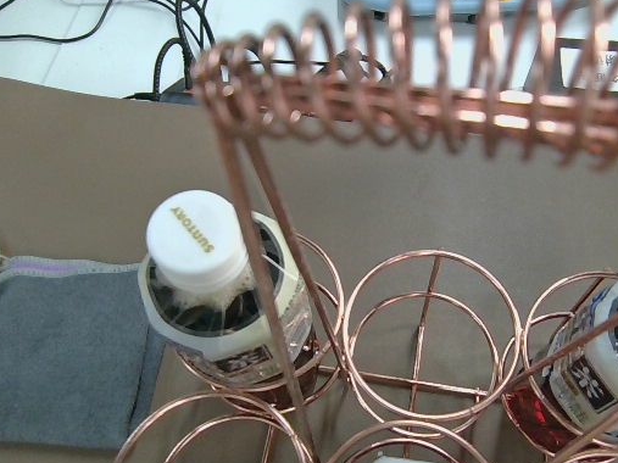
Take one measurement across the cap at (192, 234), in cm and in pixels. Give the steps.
Actual size ≈ 3.5 cm
Edge pixels: (180, 192), (209, 292)
Apparent size = √((209 − 180)² + (292 − 192)²) = 104 px
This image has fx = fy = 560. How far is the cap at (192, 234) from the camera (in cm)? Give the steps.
Depth = focal length × actual size / apparent size = 560 × 3.5 / 104 = 18.8 cm
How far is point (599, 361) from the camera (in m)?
0.213
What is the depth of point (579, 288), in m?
0.404
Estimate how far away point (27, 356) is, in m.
0.370
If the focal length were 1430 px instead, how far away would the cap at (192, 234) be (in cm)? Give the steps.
Depth = focal length × actual size / apparent size = 1430 × 3.5 / 104 = 48.1 cm
